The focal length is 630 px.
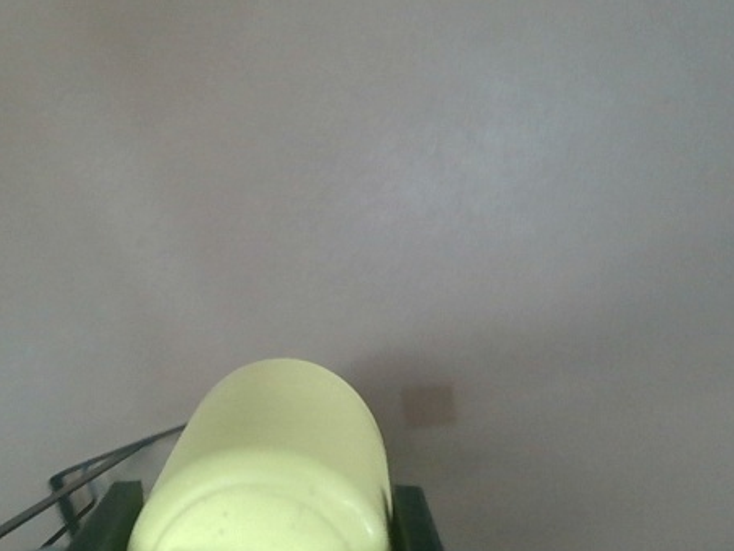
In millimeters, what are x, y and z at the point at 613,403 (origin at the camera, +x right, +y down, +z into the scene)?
(134, 71, 355)

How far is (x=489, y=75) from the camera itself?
0.36 m

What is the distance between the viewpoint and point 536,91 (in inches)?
14.05

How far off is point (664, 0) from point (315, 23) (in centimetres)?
18.9

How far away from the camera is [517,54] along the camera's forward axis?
35.8 cm

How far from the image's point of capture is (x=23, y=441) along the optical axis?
39.5cm

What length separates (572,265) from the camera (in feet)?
1.17

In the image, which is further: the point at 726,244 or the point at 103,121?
the point at 103,121

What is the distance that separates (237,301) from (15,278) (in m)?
0.15

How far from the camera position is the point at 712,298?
349 millimetres

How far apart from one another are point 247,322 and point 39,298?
14.2 cm

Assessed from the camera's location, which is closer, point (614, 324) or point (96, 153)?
point (614, 324)

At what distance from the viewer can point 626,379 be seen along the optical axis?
35.5 cm

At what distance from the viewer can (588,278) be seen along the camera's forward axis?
356 millimetres

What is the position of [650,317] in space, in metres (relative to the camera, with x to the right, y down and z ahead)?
(0.152, 0.023, 0.353)

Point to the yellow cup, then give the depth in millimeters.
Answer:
(263, 529), 128 millimeters

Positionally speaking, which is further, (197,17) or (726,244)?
(197,17)

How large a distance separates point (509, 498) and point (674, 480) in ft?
0.29
